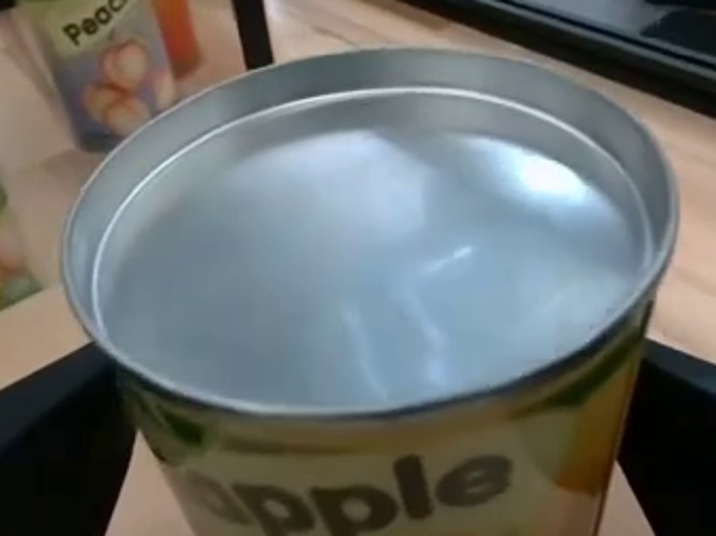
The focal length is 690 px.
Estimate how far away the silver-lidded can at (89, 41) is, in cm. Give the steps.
Real size ≈ 5.9 cm
Opposite edges: (46, 59), (152, 16)
Size in the image = √((152 − 46)² + (59 − 16)²) = 114 px
Distance = focal length × real size / size in the image = 690 × 5.9 / 114 = 35.7 cm
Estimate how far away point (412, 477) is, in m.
0.064
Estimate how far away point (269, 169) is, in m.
0.099
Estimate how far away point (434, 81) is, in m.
0.106
